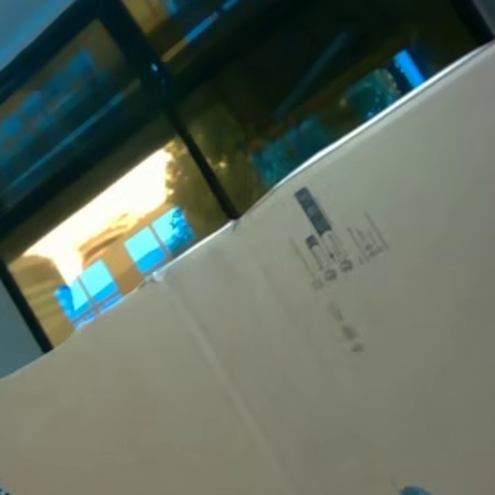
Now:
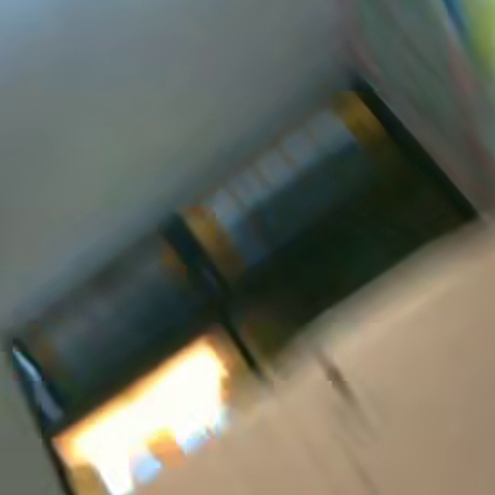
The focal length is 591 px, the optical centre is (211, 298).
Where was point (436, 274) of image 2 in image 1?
[438, 71]
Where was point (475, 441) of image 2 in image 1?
[466, 276]
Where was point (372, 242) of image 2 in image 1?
[334, 18]
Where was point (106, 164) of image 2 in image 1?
out of view
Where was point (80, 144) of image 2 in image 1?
out of view
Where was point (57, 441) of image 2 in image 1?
[0, 252]
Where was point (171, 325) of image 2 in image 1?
[111, 122]
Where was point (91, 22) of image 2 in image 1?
out of view
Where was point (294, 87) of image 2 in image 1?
out of view
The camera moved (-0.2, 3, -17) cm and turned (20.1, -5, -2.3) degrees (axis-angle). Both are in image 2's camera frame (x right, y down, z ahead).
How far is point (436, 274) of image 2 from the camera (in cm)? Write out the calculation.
In image 1: (438, 71)
Lens distortion: small
Without the rotation = (438, 71) rotated by (-20.1, 5, 2.3) degrees = (487, 294)
Disparity in x = 487 - 436 = 51 px
Pixels from centre = 487 - 211 = 276 px
Depth = (focal length * move right - pixels from centre * move ahead) / disparity = (591 * (-0.2) - 276 * (-17)) / 51 = (-118.2 - (-4692)) / 51 = 4573.8 / 51 = 89.7 cm
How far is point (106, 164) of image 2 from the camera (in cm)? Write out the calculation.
In image 1: out of view, so can't triangulate
Depth ~ 295.4 cm
